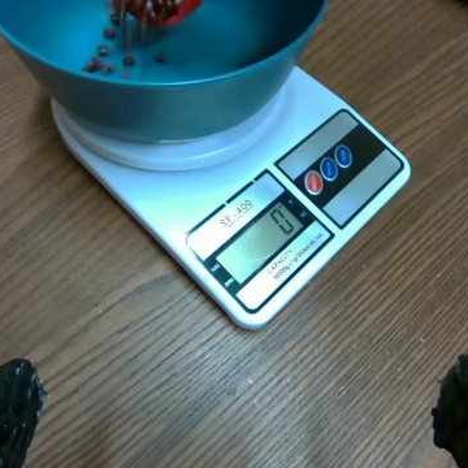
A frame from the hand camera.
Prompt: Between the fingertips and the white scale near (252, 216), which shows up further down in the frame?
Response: the fingertips

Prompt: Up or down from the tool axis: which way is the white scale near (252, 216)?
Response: down

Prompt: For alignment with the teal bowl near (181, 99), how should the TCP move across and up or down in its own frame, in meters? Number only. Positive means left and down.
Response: (+0.027, -0.046)

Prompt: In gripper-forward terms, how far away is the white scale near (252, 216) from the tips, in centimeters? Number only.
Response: 14.5

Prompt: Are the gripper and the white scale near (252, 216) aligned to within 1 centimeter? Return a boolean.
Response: false

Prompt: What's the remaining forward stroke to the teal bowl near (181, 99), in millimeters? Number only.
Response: 111

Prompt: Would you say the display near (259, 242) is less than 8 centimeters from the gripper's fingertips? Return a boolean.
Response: false

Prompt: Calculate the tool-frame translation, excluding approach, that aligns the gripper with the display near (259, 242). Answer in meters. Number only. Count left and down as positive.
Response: (-0.007, +0.033)

